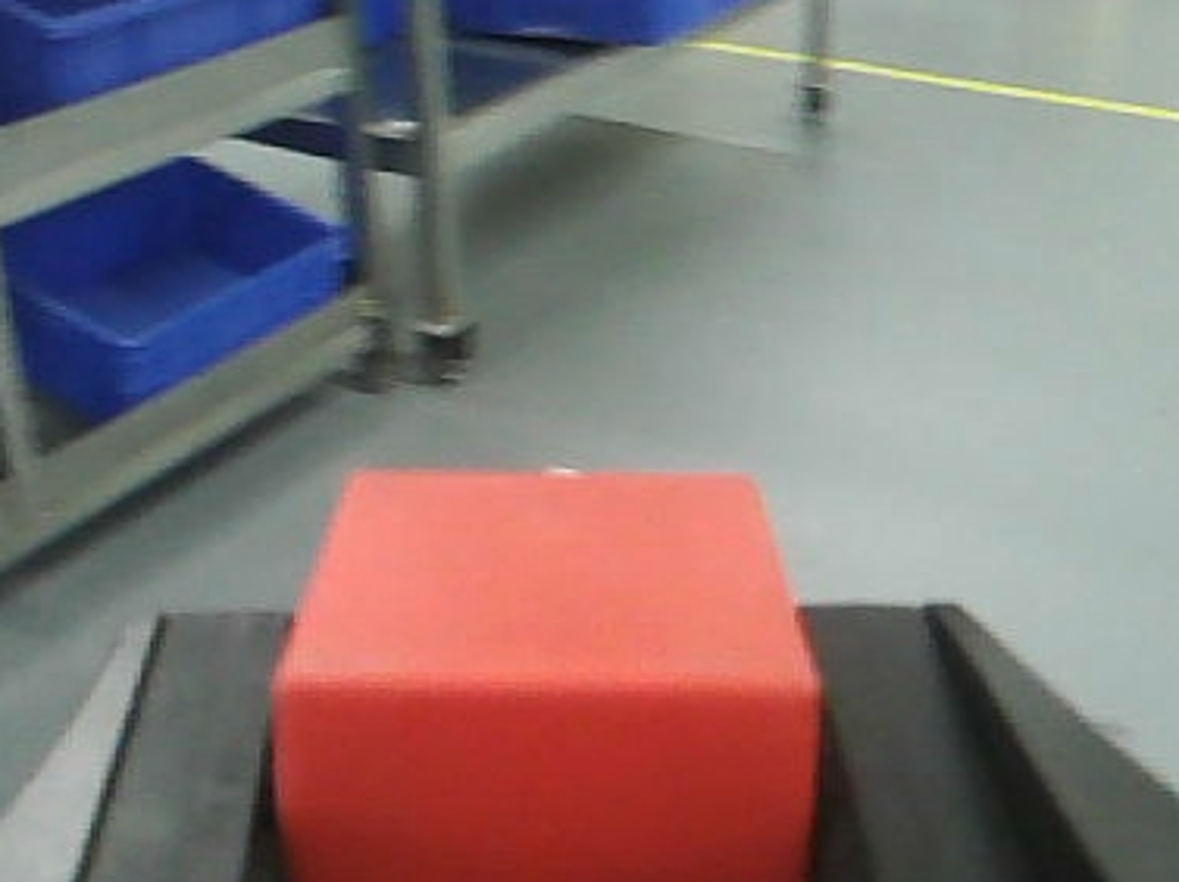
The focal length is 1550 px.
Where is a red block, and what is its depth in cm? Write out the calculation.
Location: (551, 683)
Edges: (279, 785), (814, 785)
Size in the image = 814 - 279 = 535 px
True size ~ 3.1 cm
Distance from the camera = focal length * true size / size in the image = 1550 * 3.1 / 535 = 9.0 cm
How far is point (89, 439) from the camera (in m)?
1.854
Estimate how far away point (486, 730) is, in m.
0.088
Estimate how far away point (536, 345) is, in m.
2.408
